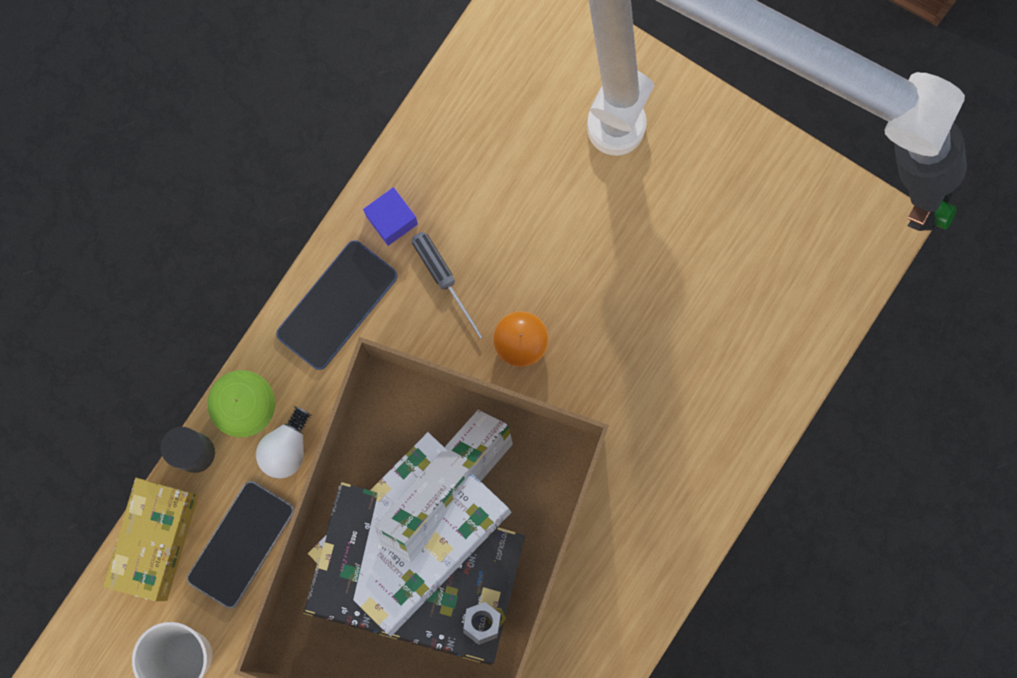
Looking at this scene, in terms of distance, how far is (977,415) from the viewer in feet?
9.116

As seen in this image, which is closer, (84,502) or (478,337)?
(478,337)

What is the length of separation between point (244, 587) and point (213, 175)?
923 mm

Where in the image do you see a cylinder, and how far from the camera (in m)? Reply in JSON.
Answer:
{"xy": [187, 449], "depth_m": 2.055}

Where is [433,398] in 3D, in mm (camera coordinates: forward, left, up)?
(2146, 90, -72)

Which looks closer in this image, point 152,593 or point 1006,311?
point 152,593

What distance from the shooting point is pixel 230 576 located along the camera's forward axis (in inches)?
83.24

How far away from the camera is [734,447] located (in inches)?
84.22

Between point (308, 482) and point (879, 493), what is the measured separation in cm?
109.3

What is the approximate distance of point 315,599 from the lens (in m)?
2.016

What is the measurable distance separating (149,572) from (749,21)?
37.04 inches

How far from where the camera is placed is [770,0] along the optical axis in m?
2.871

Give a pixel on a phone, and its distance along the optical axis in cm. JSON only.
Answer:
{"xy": [336, 305], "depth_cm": 215.7}

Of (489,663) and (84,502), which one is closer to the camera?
(489,663)

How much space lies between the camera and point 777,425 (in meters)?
2.142

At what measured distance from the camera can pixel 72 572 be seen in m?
2.756

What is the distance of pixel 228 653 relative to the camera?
83.09 inches

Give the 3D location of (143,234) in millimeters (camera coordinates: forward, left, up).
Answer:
(2826, 574, 164)

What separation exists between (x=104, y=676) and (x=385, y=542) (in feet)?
1.257
